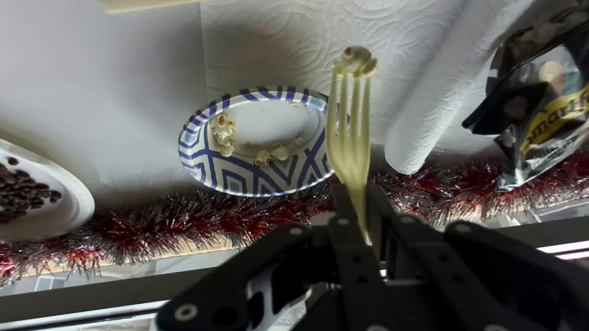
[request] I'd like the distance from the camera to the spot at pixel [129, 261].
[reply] about 41.2 centimeters
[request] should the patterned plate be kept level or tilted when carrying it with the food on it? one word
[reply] level
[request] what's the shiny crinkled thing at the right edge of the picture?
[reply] a black bag with yellow on it
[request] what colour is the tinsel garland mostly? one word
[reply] red
